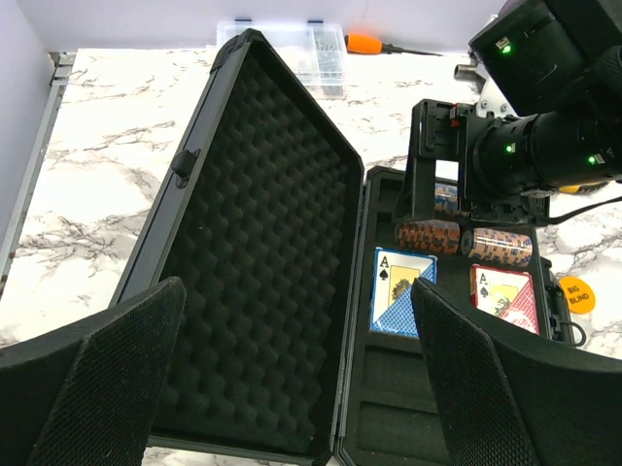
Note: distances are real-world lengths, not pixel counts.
Between the spot at 174,135 and the spot at 528,388, the distance is 22 in.
From the viewpoint of this photo, the spot at 479,123 is 13 in away.
Of the spot at 305,58 and the spot at 373,382, the one in front from the camera's view is the spot at 373,382.
A string stretched from the spot at 373,382 to the spot at 305,58 would measure 19 in.
The depth of the spot at 174,135 is 21 in.
